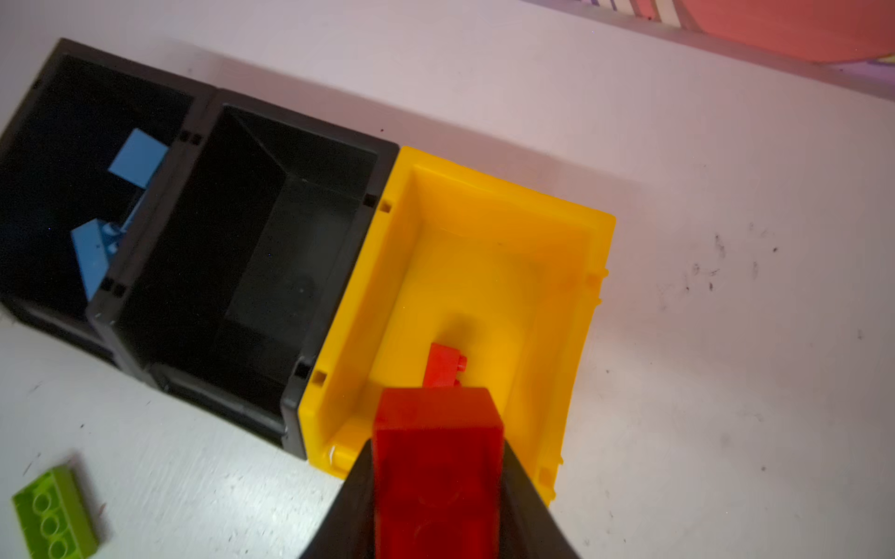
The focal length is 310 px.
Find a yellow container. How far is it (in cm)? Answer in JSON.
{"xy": [480, 269], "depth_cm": 23.5}
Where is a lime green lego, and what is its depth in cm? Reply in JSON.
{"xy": [66, 527], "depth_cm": 21.8}
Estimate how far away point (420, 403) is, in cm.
7.5
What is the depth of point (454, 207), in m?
0.197
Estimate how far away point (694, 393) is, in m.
0.215
